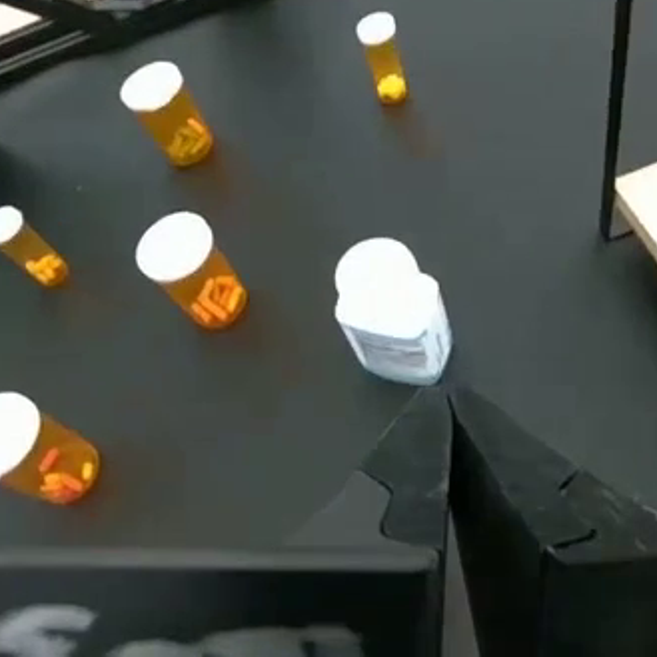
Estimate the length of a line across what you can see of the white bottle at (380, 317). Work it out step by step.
Actual size ≈ 5.4 cm
Edges: (342, 331), (443, 297)
Size in the image = √((443 - 342)² + (331 - 297)²) = 107 px
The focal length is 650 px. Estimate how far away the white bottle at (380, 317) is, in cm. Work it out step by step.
Depth = focal length × actual size / size in the image = 650 × 5.4 / 107 = 32.8 cm
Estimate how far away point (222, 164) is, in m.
0.503
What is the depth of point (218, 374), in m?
0.399
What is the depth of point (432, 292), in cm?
31.8
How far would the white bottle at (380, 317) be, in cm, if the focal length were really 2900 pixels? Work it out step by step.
Depth = focal length × actual size / size in the image = 2900 × 5.4 / 107 = 146.4 cm
